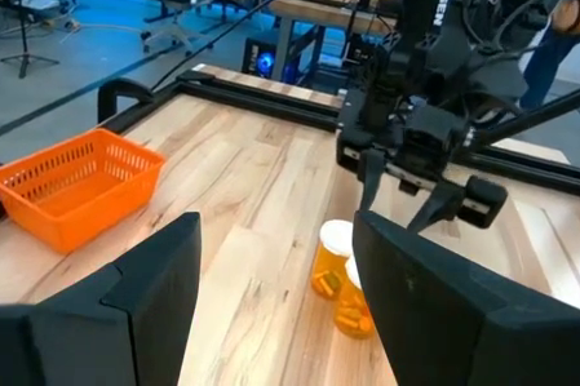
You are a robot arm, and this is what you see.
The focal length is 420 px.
<question>To drag the pill bottle located at (333, 254) across to the basket located at (72, 187), does it go up or down in the image?</question>
<answer>up</answer>
<question>For the basket located at (72, 187) to end up at the pill bottle located at (333, 254), does it shift right or left?</question>
<answer>right</answer>
